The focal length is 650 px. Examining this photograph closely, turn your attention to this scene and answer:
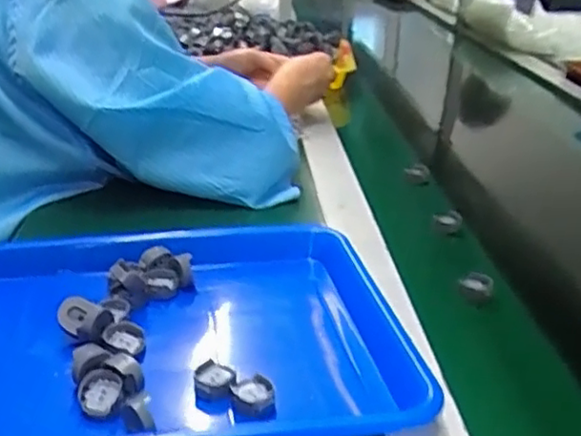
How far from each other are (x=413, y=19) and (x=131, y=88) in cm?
195.7

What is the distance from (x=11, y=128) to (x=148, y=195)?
15.1 centimetres

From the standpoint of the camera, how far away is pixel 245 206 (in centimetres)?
67.5

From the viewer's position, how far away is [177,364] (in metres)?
0.444

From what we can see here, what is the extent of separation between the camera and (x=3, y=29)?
590 mm

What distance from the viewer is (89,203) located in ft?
2.230

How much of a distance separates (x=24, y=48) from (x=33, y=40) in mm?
17

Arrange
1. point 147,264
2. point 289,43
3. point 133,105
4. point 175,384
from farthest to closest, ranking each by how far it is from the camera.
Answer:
point 289,43
point 133,105
point 147,264
point 175,384

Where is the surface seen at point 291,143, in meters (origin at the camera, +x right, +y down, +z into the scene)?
(0.000, -0.081, 0.723)

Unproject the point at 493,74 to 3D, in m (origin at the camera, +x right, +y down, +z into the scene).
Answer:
(0.448, -0.315, 1.514)

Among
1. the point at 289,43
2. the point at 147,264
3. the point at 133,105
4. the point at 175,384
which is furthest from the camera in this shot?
the point at 289,43

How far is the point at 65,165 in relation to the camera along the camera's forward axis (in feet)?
2.208

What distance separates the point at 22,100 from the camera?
636 mm

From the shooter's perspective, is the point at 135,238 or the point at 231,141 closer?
the point at 135,238

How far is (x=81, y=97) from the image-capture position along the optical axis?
0.608 meters

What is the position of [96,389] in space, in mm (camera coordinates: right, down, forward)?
(-119, 105, 383)

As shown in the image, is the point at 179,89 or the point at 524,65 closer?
the point at 179,89

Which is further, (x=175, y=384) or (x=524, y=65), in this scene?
(x=524, y=65)

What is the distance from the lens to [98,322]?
1.431 ft

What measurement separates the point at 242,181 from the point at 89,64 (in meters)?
0.187

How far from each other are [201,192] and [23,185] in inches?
7.43

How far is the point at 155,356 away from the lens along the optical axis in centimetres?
44.9

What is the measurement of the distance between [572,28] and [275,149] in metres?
0.924
